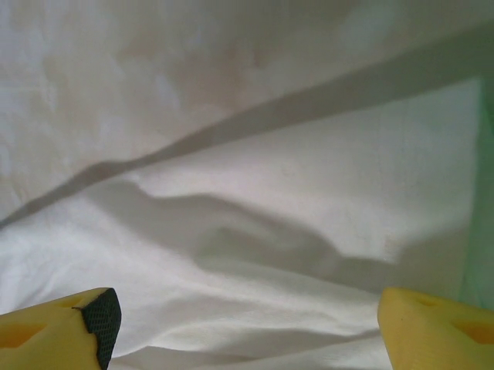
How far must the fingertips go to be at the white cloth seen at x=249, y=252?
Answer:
3.7 cm
